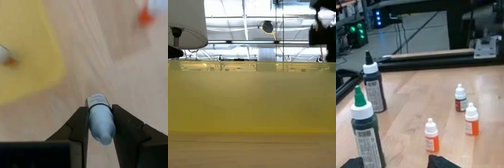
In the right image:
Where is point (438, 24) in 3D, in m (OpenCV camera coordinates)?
(0.249, -0.893, 4.482)

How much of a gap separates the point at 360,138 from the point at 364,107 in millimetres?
42

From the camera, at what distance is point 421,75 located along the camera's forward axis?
28.68 inches

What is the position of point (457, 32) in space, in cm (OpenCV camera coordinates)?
(13.8, -19.5, 113.9)

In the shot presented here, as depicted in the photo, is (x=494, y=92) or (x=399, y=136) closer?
(x=399, y=136)

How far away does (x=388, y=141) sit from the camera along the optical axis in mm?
445

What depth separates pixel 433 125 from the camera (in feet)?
1.319

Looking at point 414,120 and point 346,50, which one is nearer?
point 414,120

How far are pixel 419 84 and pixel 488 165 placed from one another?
325 mm

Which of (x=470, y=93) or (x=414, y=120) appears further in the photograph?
(x=470, y=93)

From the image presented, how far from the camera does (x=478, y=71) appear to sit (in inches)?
27.70

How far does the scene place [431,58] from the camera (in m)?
0.799

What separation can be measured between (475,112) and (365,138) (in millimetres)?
175

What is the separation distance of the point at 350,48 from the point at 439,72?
3.762m

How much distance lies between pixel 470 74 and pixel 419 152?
1.077 feet

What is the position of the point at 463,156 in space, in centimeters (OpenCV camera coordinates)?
(5.8, 10.0, 39.1)

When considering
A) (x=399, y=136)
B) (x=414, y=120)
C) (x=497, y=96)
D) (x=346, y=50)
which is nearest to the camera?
(x=399, y=136)

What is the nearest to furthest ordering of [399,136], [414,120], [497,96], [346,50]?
[399,136], [414,120], [497,96], [346,50]

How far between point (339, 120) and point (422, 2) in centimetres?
81.1

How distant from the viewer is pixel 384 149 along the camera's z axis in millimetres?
423

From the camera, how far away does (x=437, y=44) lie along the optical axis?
10.850 ft

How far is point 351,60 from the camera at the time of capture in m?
3.754

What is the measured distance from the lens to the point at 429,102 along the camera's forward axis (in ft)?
1.868
